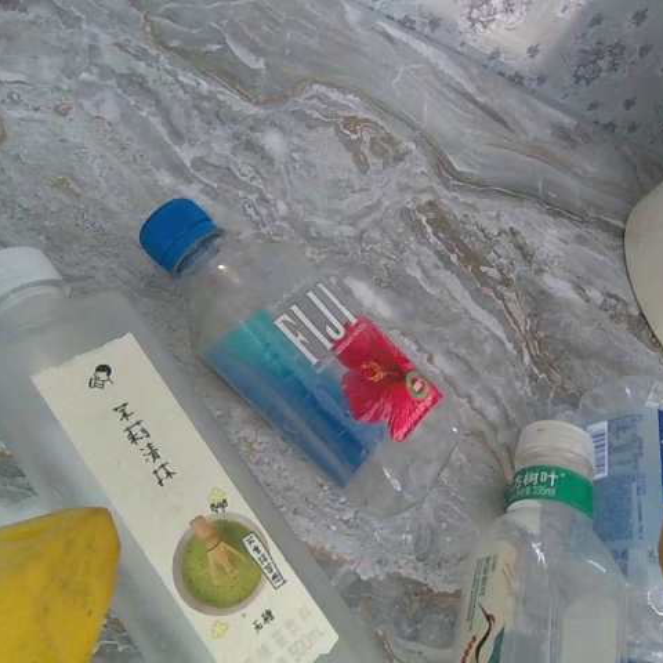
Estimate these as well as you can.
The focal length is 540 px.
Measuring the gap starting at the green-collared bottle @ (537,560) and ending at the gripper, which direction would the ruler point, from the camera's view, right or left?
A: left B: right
A: left
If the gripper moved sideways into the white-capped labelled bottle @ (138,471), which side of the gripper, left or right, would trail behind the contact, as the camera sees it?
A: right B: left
A: right
